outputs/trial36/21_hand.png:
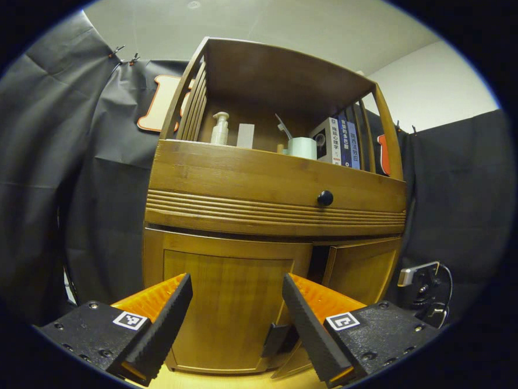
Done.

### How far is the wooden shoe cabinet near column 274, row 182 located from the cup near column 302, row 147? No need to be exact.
As the crow flies, the wooden shoe cabinet near column 274, row 182 to the cup near column 302, row 147 is 22 cm.

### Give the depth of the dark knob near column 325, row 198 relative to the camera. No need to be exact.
From where the picture was taken, the dark knob near column 325, row 198 is about 28 cm away.

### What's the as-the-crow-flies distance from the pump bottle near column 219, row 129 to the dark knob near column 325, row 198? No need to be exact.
Taking depth into account, the pump bottle near column 219, row 129 and the dark knob near column 325, row 198 are 36 cm apart.

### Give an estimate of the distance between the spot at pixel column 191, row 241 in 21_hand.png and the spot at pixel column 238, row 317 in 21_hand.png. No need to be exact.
distance from the spot at pixel column 191, row 241 in 21_hand.png to the spot at pixel column 238, row 317 in 21_hand.png is roughly 19 cm

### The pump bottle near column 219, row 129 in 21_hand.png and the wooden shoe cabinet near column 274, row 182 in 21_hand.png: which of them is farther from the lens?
Seen from the camera, of the pump bottle near column 219, row 129 in 21_hand.png and the wooden shoe cabinet near column 274, row 182 in 21_hand.png the further one is the pump bottle.

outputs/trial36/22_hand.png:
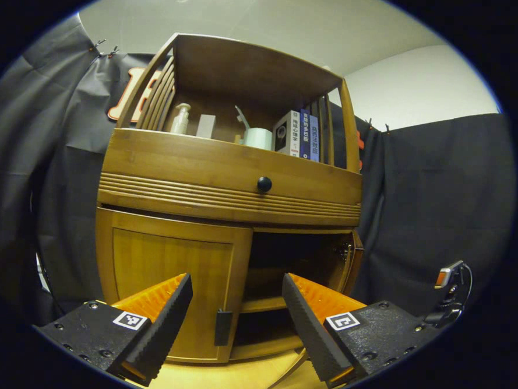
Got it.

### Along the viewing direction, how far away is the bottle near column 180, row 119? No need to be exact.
In camera coordinates, the bottle near column 180, row 119 has a depth of 46 cm.

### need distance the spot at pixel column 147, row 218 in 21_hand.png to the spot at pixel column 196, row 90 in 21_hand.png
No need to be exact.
The spot at pixel column 196, row 90 in 21_hand.png lies at a distance from the spot at pixel column 147, row 218 in 21_hand.png of about 40 cm.

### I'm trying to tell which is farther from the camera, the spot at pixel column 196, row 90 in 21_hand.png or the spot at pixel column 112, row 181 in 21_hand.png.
Of the spot at pixel column 196, row 90 in 21_hand.png and the spot at pixel column 112, row 181 in 21_hand.png, the one sitting further away is the spot at pixel column 112, row 181 in 21_hand.png.

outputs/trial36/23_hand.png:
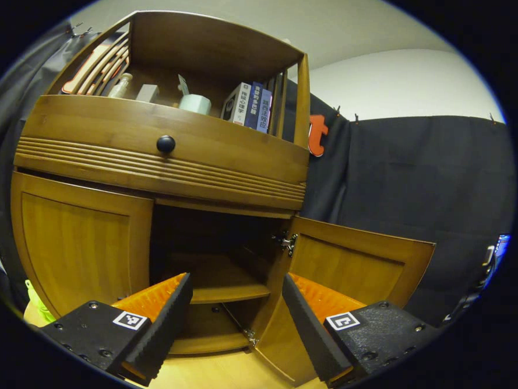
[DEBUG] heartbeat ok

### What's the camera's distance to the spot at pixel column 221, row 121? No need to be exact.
The camera sees the spot at pixel column 221, row 121 at a depth of 26 cm.

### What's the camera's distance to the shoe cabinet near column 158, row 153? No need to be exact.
The distance from the camera to the shoe cabinet near column 158, row 153 is 22 cm.

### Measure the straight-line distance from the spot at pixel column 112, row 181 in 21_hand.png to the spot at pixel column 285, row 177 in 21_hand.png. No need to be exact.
The spot at pixel column 112, row 181 in 21_hand.png and the spot at pixel column 285, row 177 in 21_hand.png are 55 cm apart.

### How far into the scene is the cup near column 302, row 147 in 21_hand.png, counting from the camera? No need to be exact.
In camera coordinates, the cup near column 302, row 147 in 21_hand.png has a depth of 45 cm.

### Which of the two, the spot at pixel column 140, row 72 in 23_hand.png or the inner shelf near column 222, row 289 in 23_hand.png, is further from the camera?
In terms of distance to the camera, between the spot at pixel column 140, row 72 in 23_hand.png and the inner shelf near column 222, row 289 in 23_hand.png the larger belongs to the spot at pixel column 140, row 72 in 23_hand.png.

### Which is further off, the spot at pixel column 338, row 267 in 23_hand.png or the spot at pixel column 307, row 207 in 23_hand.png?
Between the spot at pixel column 338, row 267 in 23_hand.png and the spot at pixel column 307, row 207 in 23_hand.png, the more distant from the lens is the spot at pixel column 307, row 207 in 23_hand.png.

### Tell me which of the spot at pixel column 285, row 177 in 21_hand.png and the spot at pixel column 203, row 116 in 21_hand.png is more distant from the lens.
Between the spot at pixel column 285, row 177 in 21_hand.png and the spot at pixel column 203, row 116 in 21_hand.png, the one lying at greater depth is the spot at pixel column 203, row 116 in 21_hand.png.

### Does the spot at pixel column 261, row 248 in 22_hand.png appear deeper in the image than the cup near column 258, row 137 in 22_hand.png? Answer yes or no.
Yes

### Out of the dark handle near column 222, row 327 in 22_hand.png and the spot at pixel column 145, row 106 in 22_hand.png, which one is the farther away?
Between the dark handle near column 222, row 327 in 22_hand.png and the spot at pixel column 145, row 106 in 22_hand.png, the greater distance from the camera belongs to the spot at pixel column 145, row 106 in 22_hand.png.

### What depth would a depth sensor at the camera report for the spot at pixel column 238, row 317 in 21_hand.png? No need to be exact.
From the lens, the spot at pixel column 238, row 317 in 21_hand.png is about 27 cm away.

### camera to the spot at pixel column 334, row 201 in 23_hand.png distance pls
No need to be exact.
The spot at pixel column 334, row 201 in 23_hand.png appears at a camera distance of 92 cm.

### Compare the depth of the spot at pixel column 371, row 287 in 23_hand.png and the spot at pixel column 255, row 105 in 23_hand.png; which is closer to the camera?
Of the spot at pixel column 371, row 287 in 23_hand.png and the spot at pixel column 255, row 105 in 23_hand.png, the camera is closer to the spot at pixel column 371, row 287 in 23_hand.png.

